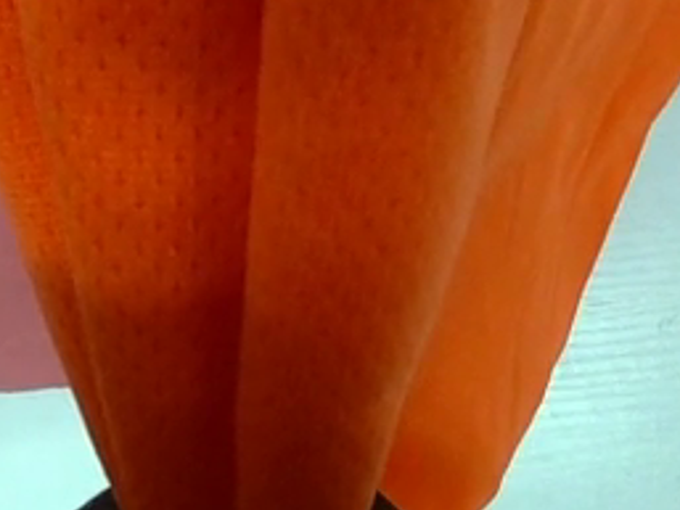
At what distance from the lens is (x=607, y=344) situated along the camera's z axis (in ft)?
1.21

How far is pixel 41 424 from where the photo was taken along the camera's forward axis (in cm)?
39.4

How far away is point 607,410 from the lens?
37.6cm

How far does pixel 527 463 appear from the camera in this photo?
38.3cm

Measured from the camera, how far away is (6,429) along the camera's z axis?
39.6 centimetres

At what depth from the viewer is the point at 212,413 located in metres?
0.08

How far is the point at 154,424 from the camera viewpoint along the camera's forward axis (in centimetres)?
7.7

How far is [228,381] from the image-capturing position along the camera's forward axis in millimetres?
77

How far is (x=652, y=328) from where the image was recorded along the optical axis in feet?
1.20
